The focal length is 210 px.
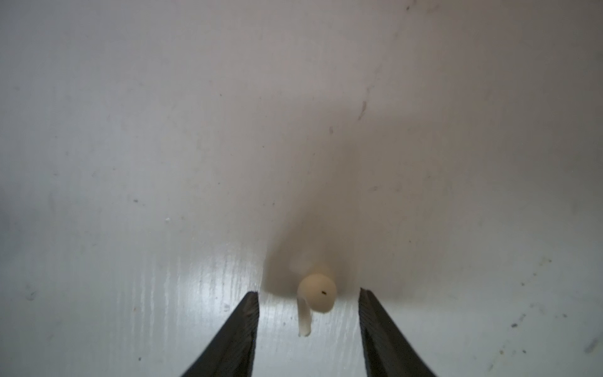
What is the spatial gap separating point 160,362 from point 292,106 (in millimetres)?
137

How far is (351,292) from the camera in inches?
4.33

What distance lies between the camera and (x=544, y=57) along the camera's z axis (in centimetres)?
10.1

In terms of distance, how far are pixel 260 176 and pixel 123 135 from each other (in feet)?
0.206

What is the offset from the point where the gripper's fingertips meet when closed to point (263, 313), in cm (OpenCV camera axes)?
(-2.3, 1.1, 1.4)

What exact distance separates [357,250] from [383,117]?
2.46 inches

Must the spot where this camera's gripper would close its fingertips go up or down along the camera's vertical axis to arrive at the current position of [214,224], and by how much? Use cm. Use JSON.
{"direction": "up", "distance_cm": 3.3}

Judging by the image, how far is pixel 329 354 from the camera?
0.370ft

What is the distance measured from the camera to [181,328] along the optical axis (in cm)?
10.6

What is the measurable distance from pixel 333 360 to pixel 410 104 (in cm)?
12.9

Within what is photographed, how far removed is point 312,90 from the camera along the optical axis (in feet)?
0.320

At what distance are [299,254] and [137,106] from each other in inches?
3.84

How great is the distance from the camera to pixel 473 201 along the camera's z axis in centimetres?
10.6

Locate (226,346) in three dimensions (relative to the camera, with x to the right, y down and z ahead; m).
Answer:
(-0.024, 0.046, 0.065)

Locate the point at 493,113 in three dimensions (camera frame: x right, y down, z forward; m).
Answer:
(0.091, -0.032, 0.102)

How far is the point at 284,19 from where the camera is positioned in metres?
0.094

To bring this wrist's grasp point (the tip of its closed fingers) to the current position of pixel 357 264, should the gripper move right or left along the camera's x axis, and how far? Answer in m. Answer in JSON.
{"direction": "right", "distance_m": 0.026}

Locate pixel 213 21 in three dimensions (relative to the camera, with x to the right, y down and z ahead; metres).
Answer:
(-0.041, -0.067, 0.092)

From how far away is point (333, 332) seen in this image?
0.112 m

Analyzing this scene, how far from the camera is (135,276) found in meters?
0.102

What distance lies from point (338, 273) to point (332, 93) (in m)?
0.083

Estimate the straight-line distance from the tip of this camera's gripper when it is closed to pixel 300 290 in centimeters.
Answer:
1.2
